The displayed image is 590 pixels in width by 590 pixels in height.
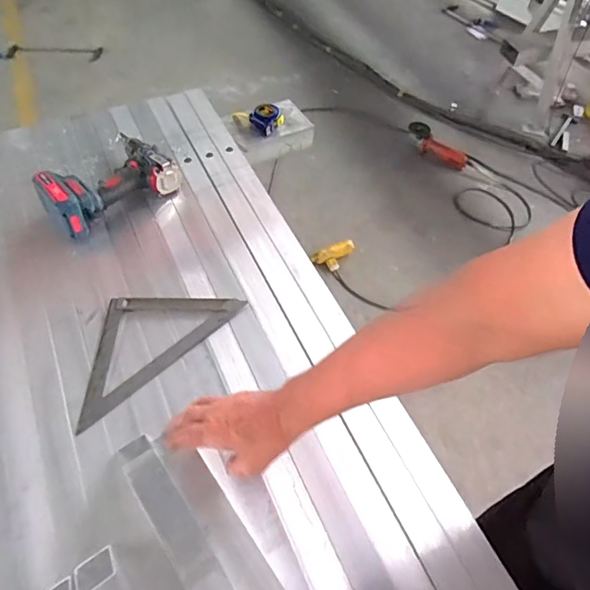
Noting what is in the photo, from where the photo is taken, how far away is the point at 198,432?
0.49 meters

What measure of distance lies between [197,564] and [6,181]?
2.455 feet

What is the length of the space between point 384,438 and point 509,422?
809 millimetres

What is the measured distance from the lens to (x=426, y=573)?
1.730 feet

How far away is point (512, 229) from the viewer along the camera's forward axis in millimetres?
1788

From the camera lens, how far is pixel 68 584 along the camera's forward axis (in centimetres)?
50.0

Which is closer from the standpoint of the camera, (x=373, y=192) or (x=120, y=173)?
(x=120, y=173)

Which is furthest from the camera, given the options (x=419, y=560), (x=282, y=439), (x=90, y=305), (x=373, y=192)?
(x=373, y=192)

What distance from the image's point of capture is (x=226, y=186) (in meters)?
0.88

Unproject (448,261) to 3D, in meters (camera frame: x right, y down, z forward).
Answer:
(0.539, -0.118, 1.656)

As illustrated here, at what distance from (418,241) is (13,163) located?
127.1cm

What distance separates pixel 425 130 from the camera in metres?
1.90

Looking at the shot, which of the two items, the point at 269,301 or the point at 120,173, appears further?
the point at 120,173

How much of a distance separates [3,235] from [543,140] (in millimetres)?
2098

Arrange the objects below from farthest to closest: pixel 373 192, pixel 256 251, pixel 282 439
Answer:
pixel 373 192 > pixel 256 251 > pixel 282 439

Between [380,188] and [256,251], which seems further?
[380,188]

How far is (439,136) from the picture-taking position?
1.98 meters

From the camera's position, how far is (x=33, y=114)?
197.3 cm

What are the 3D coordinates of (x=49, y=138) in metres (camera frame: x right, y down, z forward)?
(-0.482, -0.307, 0.933)

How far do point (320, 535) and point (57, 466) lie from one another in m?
0.33

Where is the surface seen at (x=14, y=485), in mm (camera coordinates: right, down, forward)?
(-335, 228, 565)

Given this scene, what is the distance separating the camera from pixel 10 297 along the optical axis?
720 mm

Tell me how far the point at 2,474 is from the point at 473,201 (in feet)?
5.72
